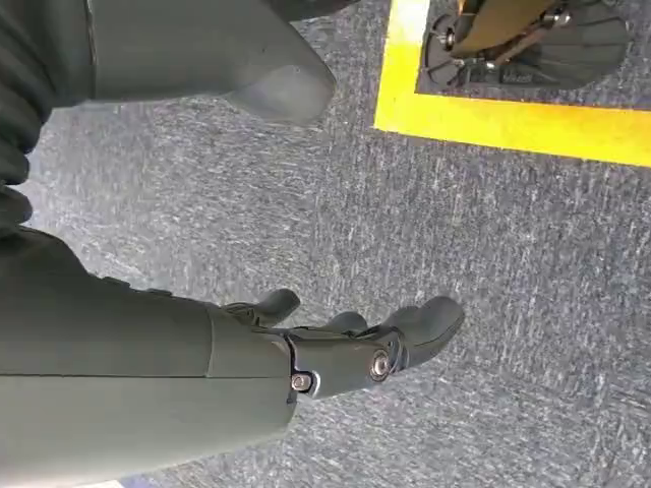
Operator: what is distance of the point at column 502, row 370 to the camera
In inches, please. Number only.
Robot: 23.8
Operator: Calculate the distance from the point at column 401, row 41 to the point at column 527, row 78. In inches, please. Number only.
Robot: 7.6
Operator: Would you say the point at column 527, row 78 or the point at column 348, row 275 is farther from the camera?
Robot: point at column 348, row 275
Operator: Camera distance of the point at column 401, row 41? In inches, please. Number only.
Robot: 24.7
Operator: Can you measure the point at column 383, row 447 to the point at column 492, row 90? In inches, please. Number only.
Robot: 23.2
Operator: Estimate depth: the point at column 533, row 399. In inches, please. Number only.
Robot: 23.0
